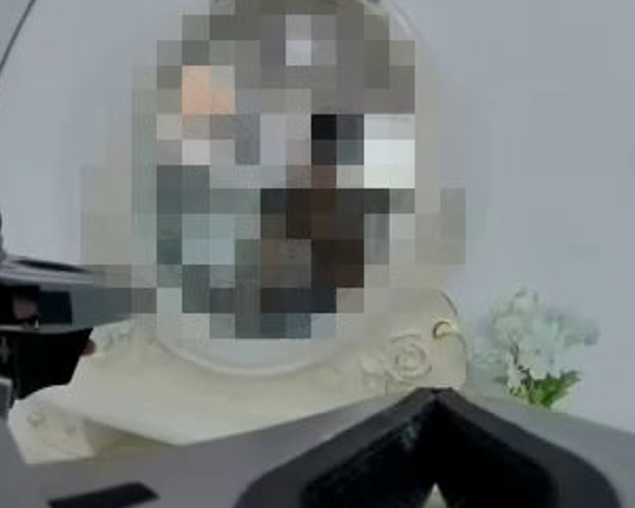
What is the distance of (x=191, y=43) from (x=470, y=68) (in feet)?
1.592

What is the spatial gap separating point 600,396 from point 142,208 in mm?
829

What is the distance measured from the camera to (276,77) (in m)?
0.532

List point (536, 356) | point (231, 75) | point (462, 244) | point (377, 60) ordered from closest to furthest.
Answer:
1. point (536, 356)
2. point (462, 244)
3. point (377, 60)
4. point (231, 75)

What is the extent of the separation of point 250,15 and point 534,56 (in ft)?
1.686

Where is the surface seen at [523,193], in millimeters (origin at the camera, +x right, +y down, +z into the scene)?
(303, -91, 401)

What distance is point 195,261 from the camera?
528 mm

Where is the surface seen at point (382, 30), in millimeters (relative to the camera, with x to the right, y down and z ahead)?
(81, -361, 447)

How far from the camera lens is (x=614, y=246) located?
372mm

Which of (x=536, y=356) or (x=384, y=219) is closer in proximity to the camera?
(x=536, y=356)

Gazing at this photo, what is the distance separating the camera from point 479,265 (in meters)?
0.406

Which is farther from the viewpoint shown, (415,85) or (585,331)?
(415,85)

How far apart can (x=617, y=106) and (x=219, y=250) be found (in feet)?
2.467

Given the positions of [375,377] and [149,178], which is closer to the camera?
[375,377]

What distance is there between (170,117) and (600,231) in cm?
75.5

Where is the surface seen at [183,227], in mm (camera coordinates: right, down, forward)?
(-218, -40, 537)

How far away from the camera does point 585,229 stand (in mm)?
383

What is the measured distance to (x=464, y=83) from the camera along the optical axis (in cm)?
41.9

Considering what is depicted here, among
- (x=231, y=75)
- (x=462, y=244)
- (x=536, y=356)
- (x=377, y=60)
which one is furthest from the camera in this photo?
(x=231, y=75)

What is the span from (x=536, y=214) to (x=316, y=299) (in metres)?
0.359

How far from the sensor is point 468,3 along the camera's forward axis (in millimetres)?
425

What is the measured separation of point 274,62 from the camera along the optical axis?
0.532 metres

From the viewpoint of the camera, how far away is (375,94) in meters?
0.469
